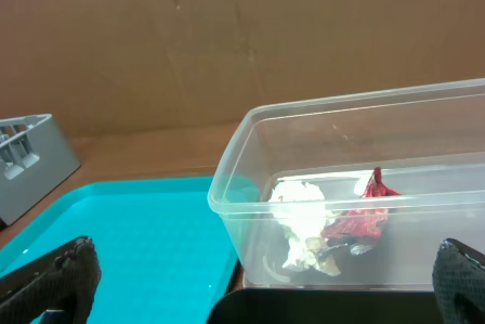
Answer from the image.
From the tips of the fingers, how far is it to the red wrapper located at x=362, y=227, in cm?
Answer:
The gap is 17.7cm.
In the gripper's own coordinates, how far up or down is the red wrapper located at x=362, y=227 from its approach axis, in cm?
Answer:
Go 9.9cm down.
